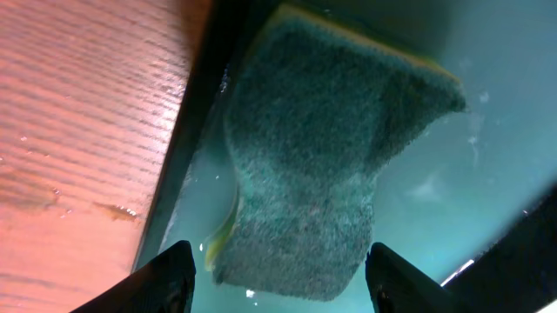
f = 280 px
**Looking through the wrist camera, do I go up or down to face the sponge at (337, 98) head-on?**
Up

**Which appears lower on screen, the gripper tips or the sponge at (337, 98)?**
The gripper tips

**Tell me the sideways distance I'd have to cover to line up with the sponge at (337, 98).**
19 mm to the right

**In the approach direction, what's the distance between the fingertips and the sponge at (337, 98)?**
19 mm

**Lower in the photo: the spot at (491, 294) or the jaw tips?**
The spot at (491, 294)

